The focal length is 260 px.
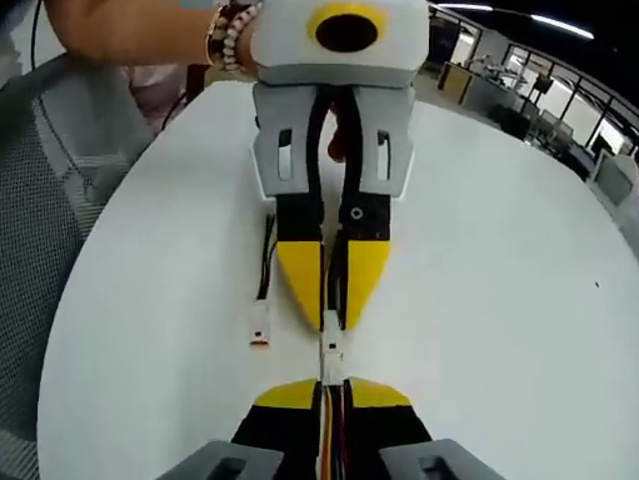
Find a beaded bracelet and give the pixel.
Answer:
[224, 49]

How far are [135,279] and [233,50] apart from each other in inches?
6.62

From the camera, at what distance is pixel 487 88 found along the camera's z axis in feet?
11.769

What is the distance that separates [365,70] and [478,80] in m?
5.287

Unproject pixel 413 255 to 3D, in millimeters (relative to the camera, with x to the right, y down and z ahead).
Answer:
(72, 11, 194)

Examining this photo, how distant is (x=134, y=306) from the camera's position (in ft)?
0.442

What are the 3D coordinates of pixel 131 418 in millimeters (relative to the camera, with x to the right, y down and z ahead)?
(-102, 91, 91)

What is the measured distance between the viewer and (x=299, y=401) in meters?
0.085

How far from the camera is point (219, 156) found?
25.3cm

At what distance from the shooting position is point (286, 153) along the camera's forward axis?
126 mm

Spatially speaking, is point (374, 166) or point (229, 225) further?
point (229, 225)

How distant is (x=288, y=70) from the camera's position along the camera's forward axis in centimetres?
10.4

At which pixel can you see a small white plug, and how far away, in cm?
(260,318), 14.3 cm

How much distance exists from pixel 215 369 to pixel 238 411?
0.026 m

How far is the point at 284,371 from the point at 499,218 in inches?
10.98

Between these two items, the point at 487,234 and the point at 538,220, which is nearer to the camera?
the point at 487,234

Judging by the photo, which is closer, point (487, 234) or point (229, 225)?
point (229, 225)

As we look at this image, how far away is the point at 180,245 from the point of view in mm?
172

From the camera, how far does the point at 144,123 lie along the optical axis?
10.34 inches
